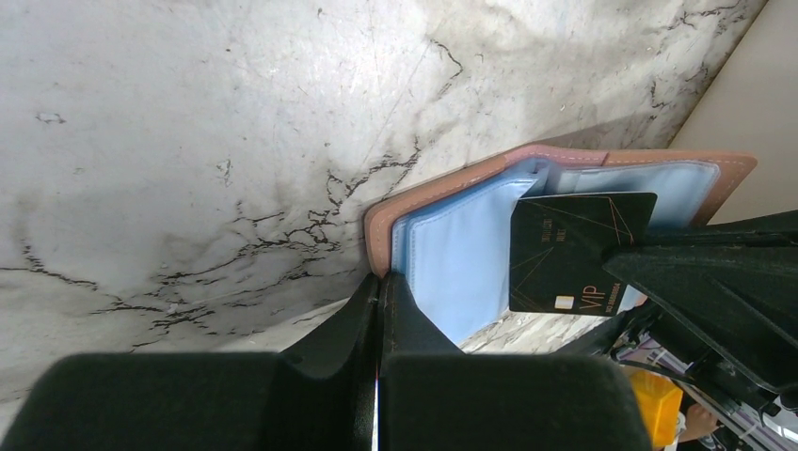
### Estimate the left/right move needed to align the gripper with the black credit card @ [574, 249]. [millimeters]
For the fingers to line up with the black credit card @ [574, 249], the hand should shift 83 millimeters to the right.

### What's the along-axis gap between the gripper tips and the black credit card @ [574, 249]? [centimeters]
In the gripper's forward direction, the gap from the tips to the black credit card @ [574, 249] measures 2.7 centimeters.

